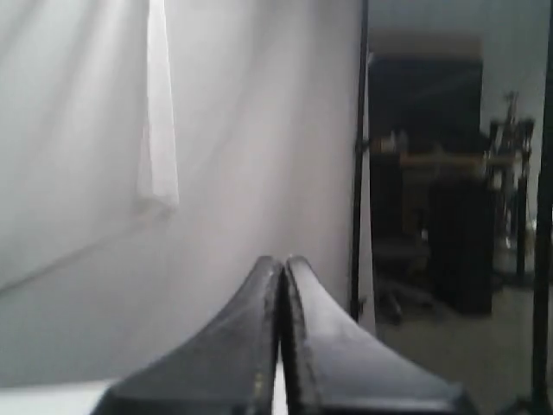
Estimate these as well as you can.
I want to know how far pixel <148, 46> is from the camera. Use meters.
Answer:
0.958 m
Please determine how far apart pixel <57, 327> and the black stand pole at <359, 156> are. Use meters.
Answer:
0.828 m
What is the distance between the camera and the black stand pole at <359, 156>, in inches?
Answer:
41.8 in
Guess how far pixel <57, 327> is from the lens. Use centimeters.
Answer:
100.7 cm
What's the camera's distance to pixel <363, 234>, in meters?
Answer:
1.083 m
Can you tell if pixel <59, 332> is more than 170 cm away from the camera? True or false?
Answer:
false
